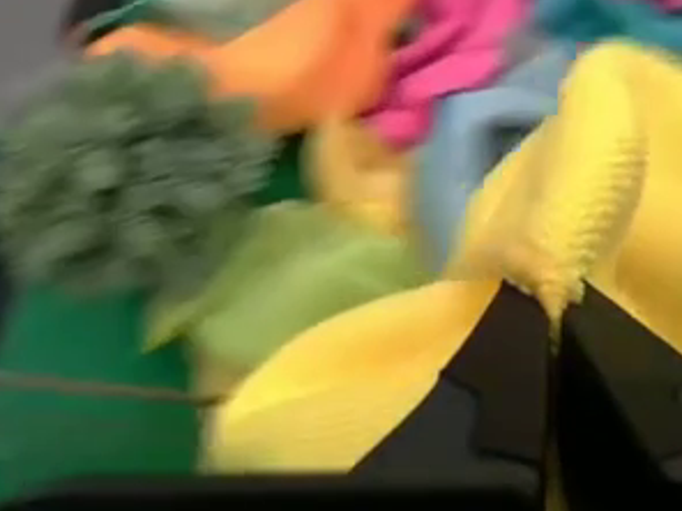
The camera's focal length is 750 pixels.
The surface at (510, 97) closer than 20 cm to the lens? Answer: No.
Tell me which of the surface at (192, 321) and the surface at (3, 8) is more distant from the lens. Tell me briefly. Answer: The surface at (3, 8) is the more distant one.
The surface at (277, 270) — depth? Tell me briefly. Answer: It's roughly 44.7 cm from the lens.
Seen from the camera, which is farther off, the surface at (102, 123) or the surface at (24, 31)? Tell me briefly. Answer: the surface at (24, 31)
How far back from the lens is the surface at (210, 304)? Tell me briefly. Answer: Approximately 44.0 cm.
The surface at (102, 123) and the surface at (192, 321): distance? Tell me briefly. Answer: Estimated: 11.9 cm.
